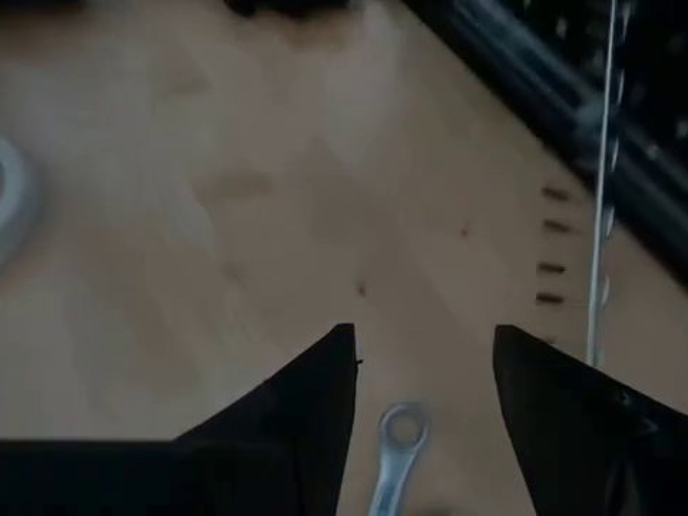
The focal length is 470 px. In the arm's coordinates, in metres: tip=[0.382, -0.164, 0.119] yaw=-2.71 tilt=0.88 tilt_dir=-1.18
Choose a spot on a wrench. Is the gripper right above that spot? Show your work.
Wrench: pixel (397, 453)
Going straight down, the gripper lands at: (386, 433)
Gap right in the image: about 0.005 m
Gap up in the image: about -0.009 m
Image right, in the arm's axes = (cos(yaw), sin(yaw)) = (cos(-2.71), sin(-2.71)) = (-0.908, -0.418)
Image up, in the arm's axes = (-sin(yaw), cos(yaw)) = (0.418, -0.908)
Move = gap right * image right + gap up * image up = 0.005 * (-0.908, -0.418) + (-0.009) * (0.418, -0.908) = (-0.008, 0.006) m
Goal = tip + move = (0.382, -0.164) + (-0.008, 0.006) = (0.374, -0.158) m
Length of the move = sqrt((-0.008)^2 + 0.006^2) = 0.010 m
Lined up (within 0.02 m)? 0.010 < 0.02, so yes
